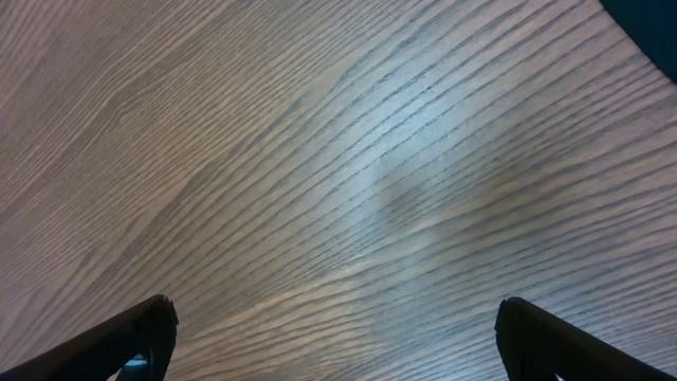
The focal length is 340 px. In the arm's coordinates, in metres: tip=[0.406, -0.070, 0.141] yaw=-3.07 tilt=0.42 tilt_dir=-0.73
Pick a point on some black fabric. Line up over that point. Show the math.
Black fabric: pixel (657, 19)
Going straight down, the gripper lands at: (399, 212)
Offset right in the image ≈ 0.130 m
Offset up in the image ≈ 0.113 m
Image right, in the arm's axes = (cos(yaw), sin(yaw)) = (cos(-3.07), sin(-3.07)) = (-0.997, -0.072)
Image up, in the arm's axes = (-sin(yaw), cos(yaw)) = (0.072, -0.997)
Move = offset right × image right + offset up × image up = 0.130 × (-0.997, -0.072) + 0.113 × (0.072, -0.997) = (-0.121, -0.122) m
Target = tip + move = (0.406, -0.070) + (-0.121, -0.122) = (0.285, -0.192) m
Distance to move = √((-0.121)² + (-0.122)²) = 0.172 m
Lined up to begin with (within 0.02 m)? 0.172 ≥ 0.02, so no
